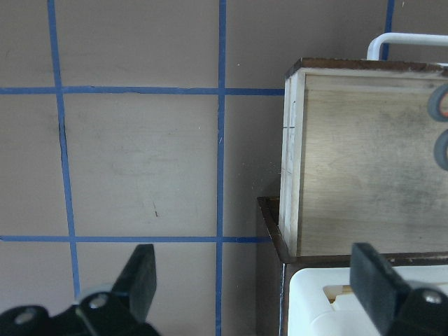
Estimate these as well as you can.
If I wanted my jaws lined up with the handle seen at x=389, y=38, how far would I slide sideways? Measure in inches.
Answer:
5.8 inches to the right.
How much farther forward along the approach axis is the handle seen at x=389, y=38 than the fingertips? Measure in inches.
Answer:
~8.3 inches.
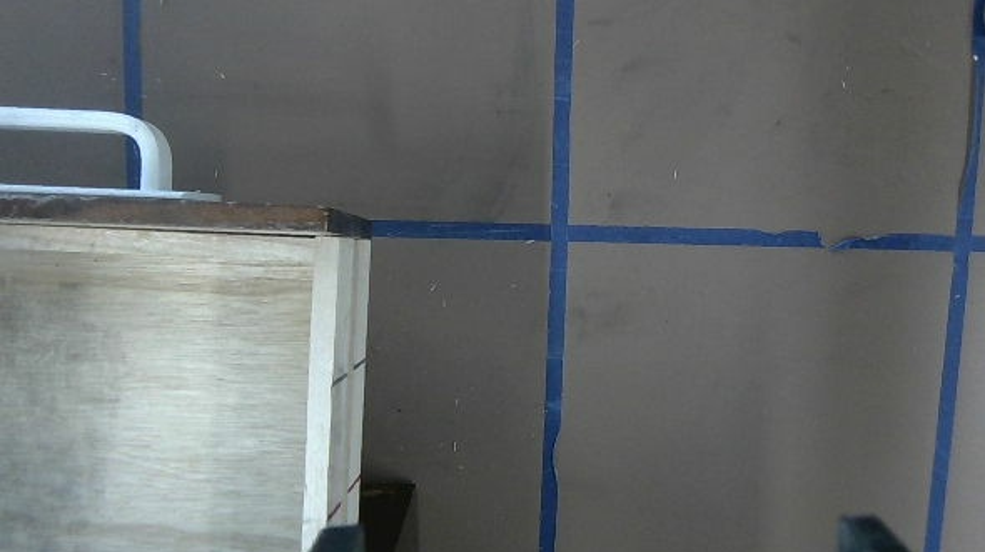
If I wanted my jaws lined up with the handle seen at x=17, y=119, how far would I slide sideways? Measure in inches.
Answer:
8.5 inches to the left.
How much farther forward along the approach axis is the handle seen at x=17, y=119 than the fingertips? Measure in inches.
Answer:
~5.9 inches.
